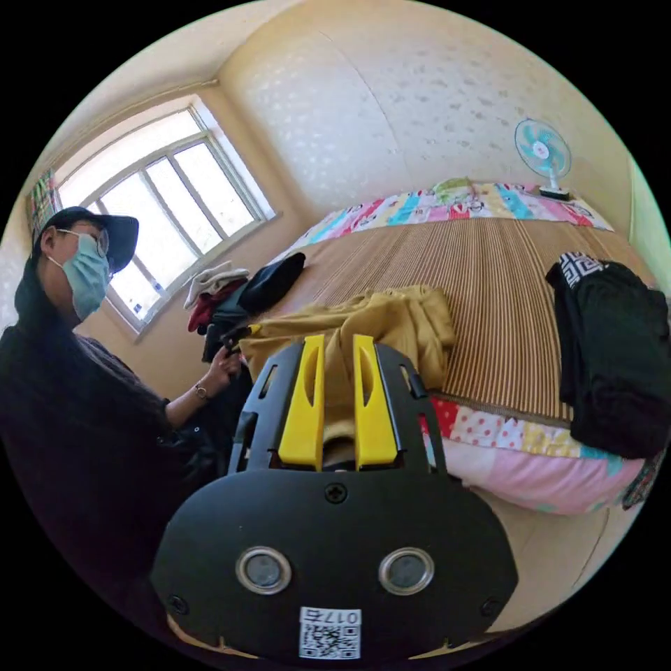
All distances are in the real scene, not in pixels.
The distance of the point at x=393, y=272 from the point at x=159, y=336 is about 70.2 inches.
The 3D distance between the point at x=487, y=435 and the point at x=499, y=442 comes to 0.8 inches.
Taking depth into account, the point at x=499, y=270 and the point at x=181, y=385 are 85.6 inches apart.
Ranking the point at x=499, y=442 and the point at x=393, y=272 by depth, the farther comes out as the point at x=393, y=272.
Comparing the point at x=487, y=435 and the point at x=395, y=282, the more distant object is the point at x=395, y=282.
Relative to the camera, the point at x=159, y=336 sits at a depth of 48.6 inches.
